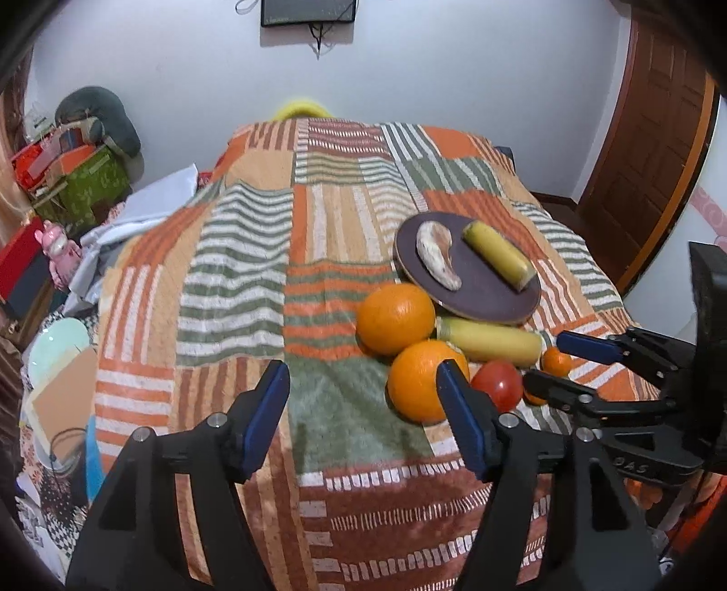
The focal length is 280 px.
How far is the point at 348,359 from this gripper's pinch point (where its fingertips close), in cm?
10.9

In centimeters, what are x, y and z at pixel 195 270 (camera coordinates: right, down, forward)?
(-18.2, -2.5, 26.0)

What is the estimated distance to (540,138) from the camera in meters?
1.360

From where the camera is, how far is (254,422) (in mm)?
74

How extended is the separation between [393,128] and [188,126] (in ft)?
3.582

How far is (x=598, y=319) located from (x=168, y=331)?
537mm

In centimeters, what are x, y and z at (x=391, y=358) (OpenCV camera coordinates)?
(2.3, 5.7, 23.9)

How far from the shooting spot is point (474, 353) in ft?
0.765

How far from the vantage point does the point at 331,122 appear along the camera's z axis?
56.5 centimetres

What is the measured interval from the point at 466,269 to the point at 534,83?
1.654 m

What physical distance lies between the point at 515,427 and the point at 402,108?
58.39 inches

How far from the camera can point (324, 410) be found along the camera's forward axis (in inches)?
7.60

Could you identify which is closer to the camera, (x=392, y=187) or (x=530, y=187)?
(x=392, y=187)

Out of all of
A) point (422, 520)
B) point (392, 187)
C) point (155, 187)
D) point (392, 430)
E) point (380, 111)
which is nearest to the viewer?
point (422, 520)

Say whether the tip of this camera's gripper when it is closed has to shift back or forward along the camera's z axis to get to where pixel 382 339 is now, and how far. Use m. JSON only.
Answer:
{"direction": "forward", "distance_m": 0.087}

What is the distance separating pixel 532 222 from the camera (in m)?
0.430

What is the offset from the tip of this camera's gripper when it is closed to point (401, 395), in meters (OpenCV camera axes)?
(0.026, 0.038, 0.058)

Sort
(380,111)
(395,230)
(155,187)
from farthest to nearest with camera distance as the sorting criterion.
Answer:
1. (380,111)
2. (155,187)
3. (395,230)

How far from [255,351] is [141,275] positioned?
6.71 inches

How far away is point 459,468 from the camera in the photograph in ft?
0.565

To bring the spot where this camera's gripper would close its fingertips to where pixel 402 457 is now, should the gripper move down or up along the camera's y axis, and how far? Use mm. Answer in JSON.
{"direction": "down", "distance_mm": 80}

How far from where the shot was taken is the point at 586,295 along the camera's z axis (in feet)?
1.077

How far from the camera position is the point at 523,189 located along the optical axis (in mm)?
543

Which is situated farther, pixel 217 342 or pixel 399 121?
pixel 399 121

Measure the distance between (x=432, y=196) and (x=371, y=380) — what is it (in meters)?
0.338

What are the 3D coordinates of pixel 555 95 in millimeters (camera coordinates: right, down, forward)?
(1193, -1240, 1102)

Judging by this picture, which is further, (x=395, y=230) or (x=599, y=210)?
(x=599, y=210)
